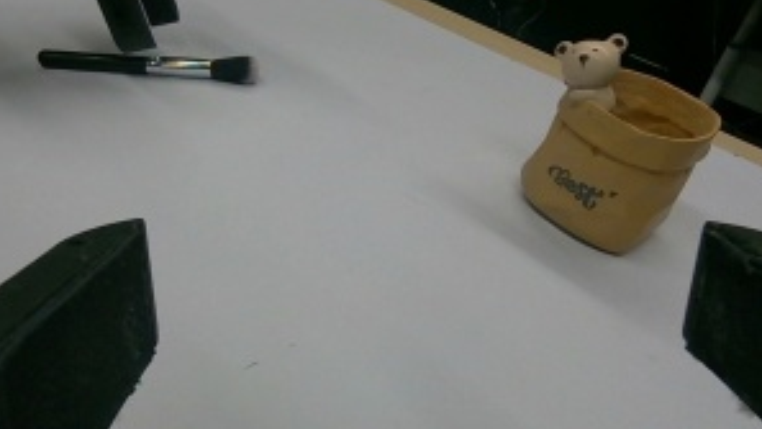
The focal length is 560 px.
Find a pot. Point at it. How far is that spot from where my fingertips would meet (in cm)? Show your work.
Where the fingertips would meet: pixel (415, 237), depth: about 11.2 cm
Pot: pixel (619, 160), depth: about 27.7 cm
Ahead = object depth - fingertip depth = 27.7 - 11.2 = 16.5 cm
Right of the fingertips: about 11.5 cm
Down from the fingertips: about -2.8 cm
Distance = sqrt(ahead^2 + right^2 + down^2) = sqrt(16.5^2 + 11.5^2 + (-2.8)^2) = 20.3 cm
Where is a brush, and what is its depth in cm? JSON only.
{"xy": [147, 62], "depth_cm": 39.5}
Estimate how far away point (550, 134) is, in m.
0.31
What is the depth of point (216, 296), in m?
0.25
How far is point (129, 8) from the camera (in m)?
0.35
